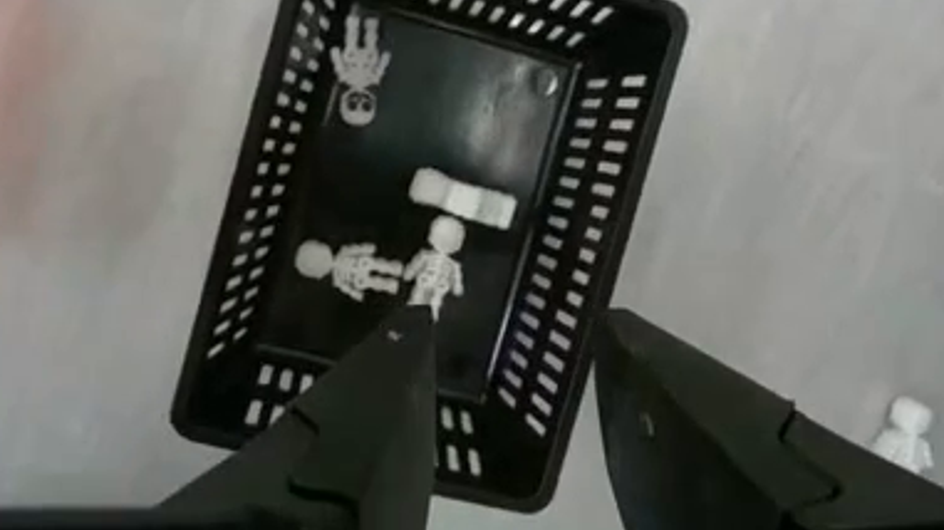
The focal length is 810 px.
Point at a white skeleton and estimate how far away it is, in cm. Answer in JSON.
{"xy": [365, 273], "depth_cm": 26.4}
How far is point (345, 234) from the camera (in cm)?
26.9
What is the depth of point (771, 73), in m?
0.29
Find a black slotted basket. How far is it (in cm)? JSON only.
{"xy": [491, 13], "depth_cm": 26.0}
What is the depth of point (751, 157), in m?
0.29
